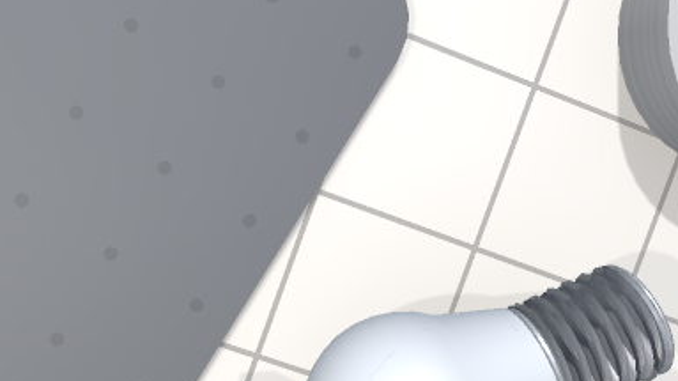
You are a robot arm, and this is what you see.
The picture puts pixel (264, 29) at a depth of 7.1 inches.
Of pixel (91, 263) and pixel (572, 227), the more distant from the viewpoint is pixel (572, 227).
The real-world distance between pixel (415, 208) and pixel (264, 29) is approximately 2.1 inches.
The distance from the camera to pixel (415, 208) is 7.6 inches.
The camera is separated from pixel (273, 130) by 7.1 inches.
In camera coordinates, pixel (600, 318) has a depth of 6.8 inches.
